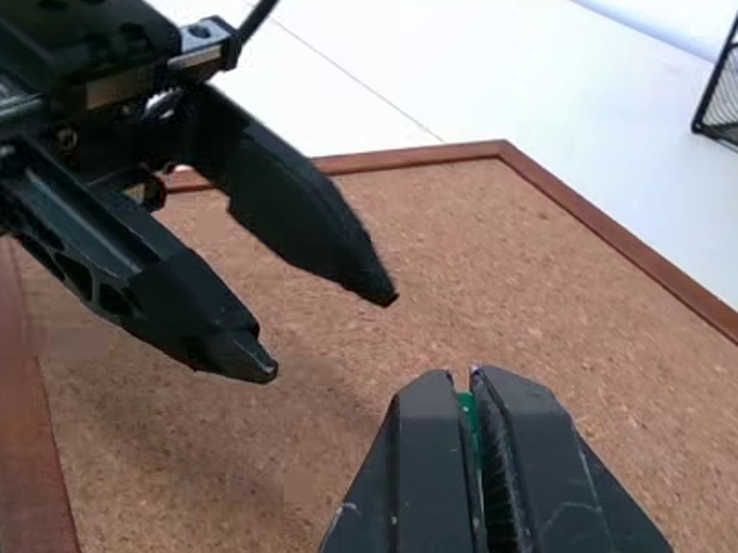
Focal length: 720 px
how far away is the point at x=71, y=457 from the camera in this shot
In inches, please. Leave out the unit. 7.8
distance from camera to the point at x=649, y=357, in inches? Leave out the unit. 10.7
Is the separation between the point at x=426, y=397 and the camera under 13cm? Yes
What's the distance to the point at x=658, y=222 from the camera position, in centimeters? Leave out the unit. 38.9
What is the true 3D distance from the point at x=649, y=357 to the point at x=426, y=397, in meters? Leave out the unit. 0.213
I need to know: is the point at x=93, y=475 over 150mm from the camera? Yes
